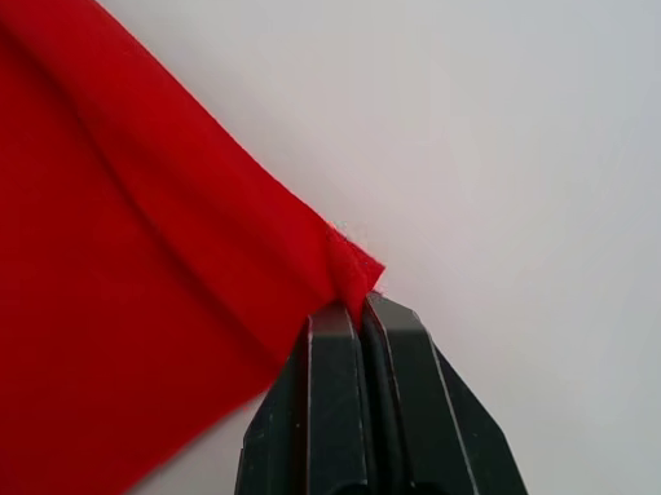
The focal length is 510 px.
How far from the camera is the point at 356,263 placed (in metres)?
0.10

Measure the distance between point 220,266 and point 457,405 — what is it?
0.06 metres

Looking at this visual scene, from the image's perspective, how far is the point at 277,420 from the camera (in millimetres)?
63

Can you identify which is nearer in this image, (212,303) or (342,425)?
(342,425)

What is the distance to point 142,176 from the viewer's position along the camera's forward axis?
0.397 ft

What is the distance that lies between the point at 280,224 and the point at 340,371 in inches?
1.88

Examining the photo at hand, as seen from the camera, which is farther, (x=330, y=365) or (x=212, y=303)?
(x=212, y=303)

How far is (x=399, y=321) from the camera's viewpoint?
2.99 inches

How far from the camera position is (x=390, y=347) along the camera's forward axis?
0.07 metres

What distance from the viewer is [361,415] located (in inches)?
2.42

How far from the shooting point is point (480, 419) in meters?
0.06

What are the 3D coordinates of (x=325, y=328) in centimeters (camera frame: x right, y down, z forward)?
(-0.1, 1.2, 7.6)

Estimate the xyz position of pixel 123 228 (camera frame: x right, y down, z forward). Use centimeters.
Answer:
(-5.0, -0.5, 12.1)

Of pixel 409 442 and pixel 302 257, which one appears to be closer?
pixel 409 442

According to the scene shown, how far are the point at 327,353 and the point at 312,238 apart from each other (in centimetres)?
4.1

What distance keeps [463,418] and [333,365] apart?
0.02 metres

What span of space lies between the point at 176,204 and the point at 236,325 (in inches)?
1.25

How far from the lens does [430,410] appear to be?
0.06 meters

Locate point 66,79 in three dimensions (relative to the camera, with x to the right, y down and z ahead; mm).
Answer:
(-67, -43, 128)

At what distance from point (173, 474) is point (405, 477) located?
0.221ft

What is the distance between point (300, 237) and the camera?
0.348 ft
